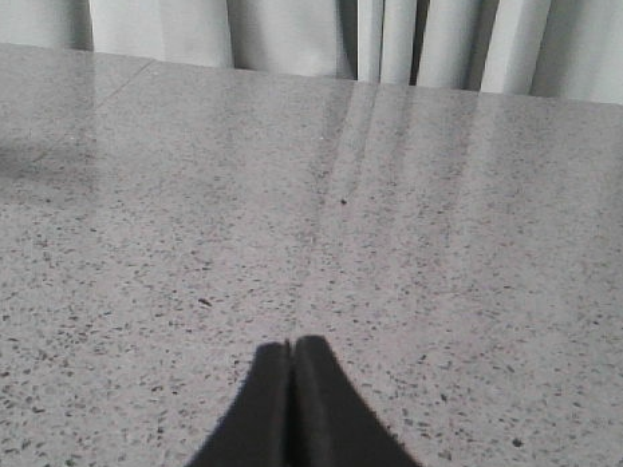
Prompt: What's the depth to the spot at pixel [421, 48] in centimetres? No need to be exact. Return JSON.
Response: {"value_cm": 59}

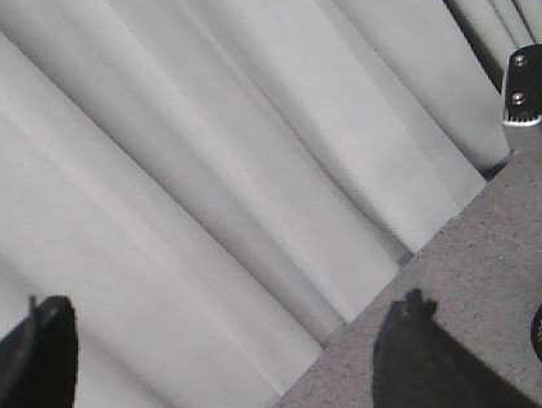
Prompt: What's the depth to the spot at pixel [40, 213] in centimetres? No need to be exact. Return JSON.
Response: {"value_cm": 58}

